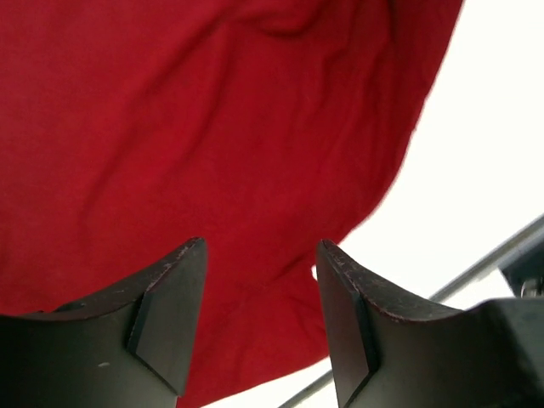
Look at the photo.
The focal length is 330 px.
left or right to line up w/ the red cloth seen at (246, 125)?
Left.
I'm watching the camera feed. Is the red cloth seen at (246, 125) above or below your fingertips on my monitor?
Above.
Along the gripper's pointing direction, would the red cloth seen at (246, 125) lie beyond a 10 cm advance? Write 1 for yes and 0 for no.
1
